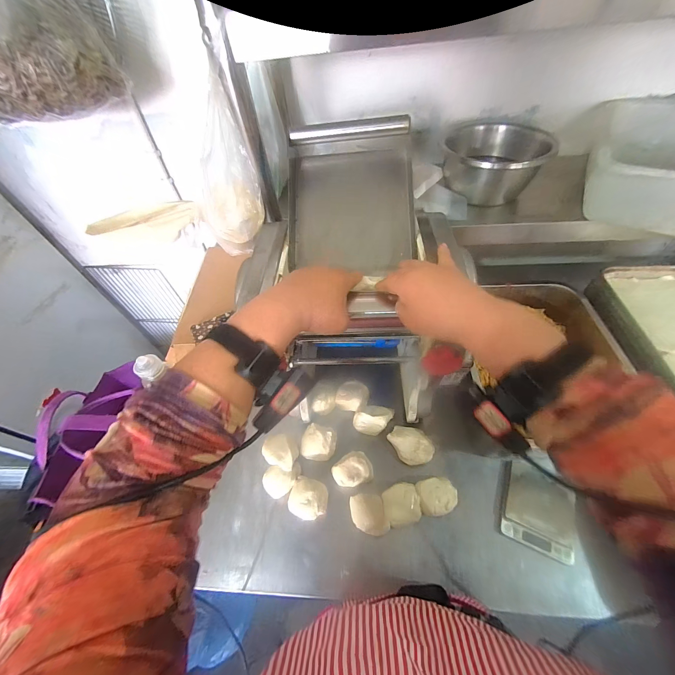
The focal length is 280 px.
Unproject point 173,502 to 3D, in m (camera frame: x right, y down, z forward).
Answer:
(-0.118, 0.119, 0.205)

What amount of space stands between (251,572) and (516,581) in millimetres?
425

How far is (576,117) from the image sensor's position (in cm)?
59.7

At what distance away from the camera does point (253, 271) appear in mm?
384

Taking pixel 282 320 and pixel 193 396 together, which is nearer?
pixel 193 396

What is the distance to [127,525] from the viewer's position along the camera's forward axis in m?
0.181

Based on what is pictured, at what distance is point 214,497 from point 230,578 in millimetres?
130

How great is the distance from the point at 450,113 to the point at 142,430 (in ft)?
2.547

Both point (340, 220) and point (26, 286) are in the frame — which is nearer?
point (340, 220)

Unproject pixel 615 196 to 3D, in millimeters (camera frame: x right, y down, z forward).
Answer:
(438, -222, 447)

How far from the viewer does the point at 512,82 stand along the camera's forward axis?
570 mm

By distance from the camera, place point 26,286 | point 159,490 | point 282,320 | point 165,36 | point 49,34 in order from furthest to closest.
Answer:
point 26,286
point 165,36
point 49,34
point 282,320
point 159,490

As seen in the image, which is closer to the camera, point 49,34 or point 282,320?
point 282,320

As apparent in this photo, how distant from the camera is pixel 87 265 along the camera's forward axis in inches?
39.21

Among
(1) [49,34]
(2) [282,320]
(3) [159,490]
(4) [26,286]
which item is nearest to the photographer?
(3) [159,490]

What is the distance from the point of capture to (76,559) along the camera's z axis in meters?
0.162

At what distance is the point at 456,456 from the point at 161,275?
3.401ft

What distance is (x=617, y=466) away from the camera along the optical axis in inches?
7.42

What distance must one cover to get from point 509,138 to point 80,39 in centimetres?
74.3

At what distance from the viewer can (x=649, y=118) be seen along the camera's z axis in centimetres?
54.2

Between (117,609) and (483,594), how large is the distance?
0.515 metres

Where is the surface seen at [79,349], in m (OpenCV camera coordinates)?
(-0.949, 0.043, 1.044)

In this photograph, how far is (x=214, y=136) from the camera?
1.233 ft
